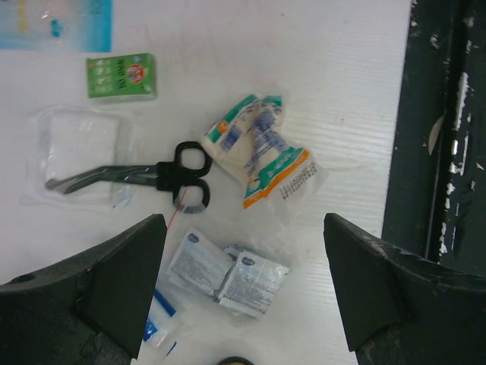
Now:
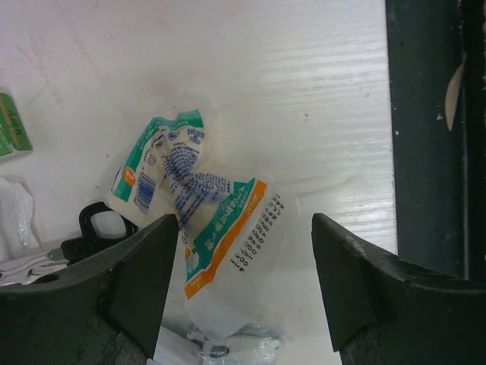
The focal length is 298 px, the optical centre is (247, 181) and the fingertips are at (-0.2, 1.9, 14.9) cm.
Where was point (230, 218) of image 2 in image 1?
[285, 163]
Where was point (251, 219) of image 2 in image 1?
[296, 169]
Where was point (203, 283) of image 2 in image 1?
[259, 197]
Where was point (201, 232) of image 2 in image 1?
[267, 165]
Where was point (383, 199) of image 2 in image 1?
[379, 188]
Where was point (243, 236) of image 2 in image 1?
[290, 177]
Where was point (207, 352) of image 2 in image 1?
[240, 259]
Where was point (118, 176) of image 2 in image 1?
[214, 125]
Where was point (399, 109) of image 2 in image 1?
[400, 133]
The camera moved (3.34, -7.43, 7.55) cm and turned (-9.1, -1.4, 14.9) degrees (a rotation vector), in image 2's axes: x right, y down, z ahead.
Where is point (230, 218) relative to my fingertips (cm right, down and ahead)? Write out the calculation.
Match in image 1: (285, 163)
Lens distortion: small
With the camera's turn undone = (285, 163) rotated by (9.1, 1.4, -14.9) degrees = (281, 105)
Disparity in y = 105 − 218 = -113 px
Pixels from centre = 105 − 181 = -76 px
Depth = (focal length × move down − pixels from centre × move ahead) / disparity = (298 × (-7.43) − (-76) × 7.55) / (-113) = (-2214.14 − (-573.8)) / (-113) = -1640.34 / (-113) = 14.5 cm
Right of the camera = (x − centre x) × depth / focal length = (230 − 247) × 14.5 / 298 = -0.8 cm
Down from the camera = (y − centre y) × depth / focal length = (218 − 181) × 14.5 / 298 = 1.8 cm
Offset = (right, down, depth) − fingertips = (-0.8, 1.8, 14.5) − (-0.2, 1.9, 14.9) = (-0.6, -0.1, -0.4) cm
Between the fingers? yes
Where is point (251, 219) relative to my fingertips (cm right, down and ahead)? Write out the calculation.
Match in image 1: (296, 169)
Lens distortion: small
With the camera's turn undone = (296, 169) rotated by (9.1, 1.4, -14.9) degrees = (294, 108)
Disparity in y = 108 − 219 = -111 px
Pixels from centre = 108 − 181 = -73 px
Depth = (focal length × move down − pixels from centre × move ahead) / disparity = (298 × (-7.43) − (-73) × 7.55) / (-111) = (-2214.14 − (-551.15)) / (-111) = -1662.99 / (-111) = 15.0 cm
Right of the camera = (x − centre x) × depth / focal length = (251 − 247) × 15.0 / 298 = 0.2 cm
Down from the camera = (y − centre y) × depth / focal length = (219 − 181) × 15.0 / 298 = 1.9 cm
Offset = (right, down, depth) − fingertips = (0.2, 1.9, 15.0) − (-0.2, 1.9, 14.9) = (0.4, 0.0, 0.1) cm
Between the fingers? yes
